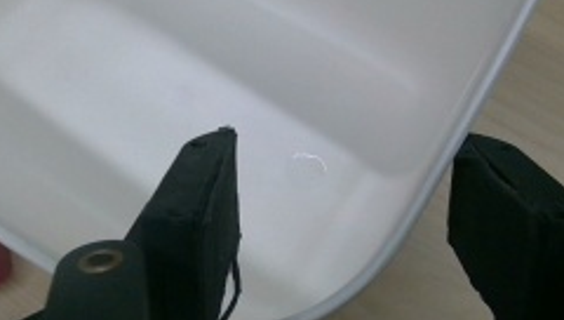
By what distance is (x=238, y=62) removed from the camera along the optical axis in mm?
274

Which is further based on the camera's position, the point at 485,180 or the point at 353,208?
the point at 353,208

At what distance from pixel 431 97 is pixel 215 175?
185mm

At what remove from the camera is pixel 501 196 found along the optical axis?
7.7 cm

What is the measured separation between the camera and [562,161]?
0.254 metres

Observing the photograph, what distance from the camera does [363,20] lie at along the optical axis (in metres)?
0.255

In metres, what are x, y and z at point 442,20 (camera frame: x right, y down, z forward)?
(0.072, -0.063, 0.224)

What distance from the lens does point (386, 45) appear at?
254 millimetres

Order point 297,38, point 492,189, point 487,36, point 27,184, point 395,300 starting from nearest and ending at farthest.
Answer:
point 492,189 < point 487,36 < point 395,300 < point 27,184 < point 297,38

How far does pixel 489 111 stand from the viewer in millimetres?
267

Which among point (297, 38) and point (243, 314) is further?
point (297, 38)

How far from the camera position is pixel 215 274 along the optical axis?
0.253 feet

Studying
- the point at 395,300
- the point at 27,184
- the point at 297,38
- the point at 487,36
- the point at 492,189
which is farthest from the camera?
the point at 297,38

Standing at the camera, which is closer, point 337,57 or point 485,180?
point 485,180

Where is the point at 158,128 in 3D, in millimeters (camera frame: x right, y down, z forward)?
(-62, -16, 261)

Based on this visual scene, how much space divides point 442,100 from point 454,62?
0.062ft

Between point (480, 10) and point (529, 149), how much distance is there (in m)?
0.088

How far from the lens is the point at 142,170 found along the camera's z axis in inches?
9.89

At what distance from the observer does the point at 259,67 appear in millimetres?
271

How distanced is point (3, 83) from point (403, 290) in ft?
0.748

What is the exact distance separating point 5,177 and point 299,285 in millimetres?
148

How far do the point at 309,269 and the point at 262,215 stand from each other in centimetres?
3.3

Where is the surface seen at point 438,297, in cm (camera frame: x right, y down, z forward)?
(7.0, 6.1, 22.8)
